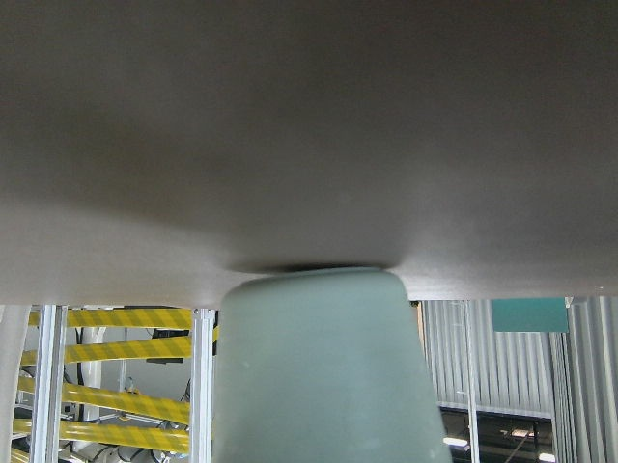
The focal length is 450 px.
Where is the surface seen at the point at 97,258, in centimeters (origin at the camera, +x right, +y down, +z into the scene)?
(-5.3, 0.6, 11.3)

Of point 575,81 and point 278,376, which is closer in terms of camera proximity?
point 575,81

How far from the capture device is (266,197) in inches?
2.39

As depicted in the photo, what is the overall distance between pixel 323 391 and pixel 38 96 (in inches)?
2.77

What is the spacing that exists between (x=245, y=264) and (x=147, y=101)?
0.082 meters

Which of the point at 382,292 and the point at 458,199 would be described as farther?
the point at 382,292

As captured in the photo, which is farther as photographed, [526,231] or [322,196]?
[526,231]

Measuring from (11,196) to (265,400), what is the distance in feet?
0.191

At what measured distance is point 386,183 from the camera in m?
0.056

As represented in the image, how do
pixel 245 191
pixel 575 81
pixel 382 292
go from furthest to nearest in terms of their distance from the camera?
pixel 382 292 > pixel 245 191 > pixel 575 81

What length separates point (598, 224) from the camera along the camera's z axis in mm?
77

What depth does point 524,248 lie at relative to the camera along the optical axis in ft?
0.339

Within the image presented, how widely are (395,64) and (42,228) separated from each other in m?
0.069

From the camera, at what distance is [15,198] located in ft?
0.201

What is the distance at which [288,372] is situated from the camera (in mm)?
90

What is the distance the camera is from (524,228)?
0.265 ft

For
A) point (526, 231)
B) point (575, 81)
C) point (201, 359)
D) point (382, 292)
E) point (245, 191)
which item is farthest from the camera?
point (201, 359)

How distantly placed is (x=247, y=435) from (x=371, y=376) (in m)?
0.028

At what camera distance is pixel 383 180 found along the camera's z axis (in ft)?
0.180

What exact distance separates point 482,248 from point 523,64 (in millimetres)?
75

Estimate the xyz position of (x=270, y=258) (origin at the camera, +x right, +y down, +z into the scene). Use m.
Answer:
(-0.009, 0.006, 0.104)

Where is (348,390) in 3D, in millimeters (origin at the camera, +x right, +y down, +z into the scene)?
(8, 31, 88)

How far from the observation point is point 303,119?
0.129ft
